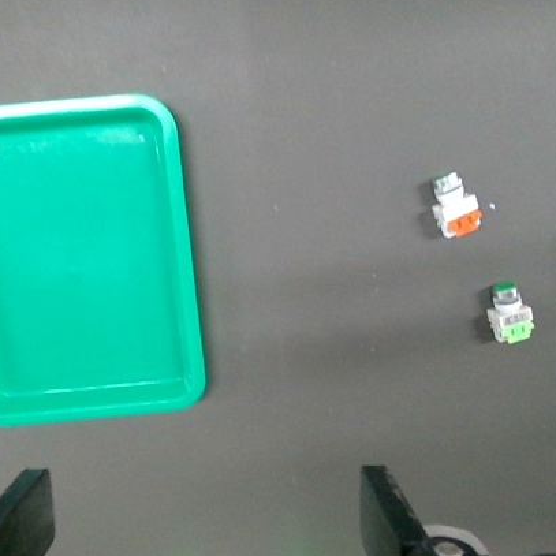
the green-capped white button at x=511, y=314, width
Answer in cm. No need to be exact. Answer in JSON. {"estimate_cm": 4}
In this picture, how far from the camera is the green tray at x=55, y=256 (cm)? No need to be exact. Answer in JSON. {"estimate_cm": 56}
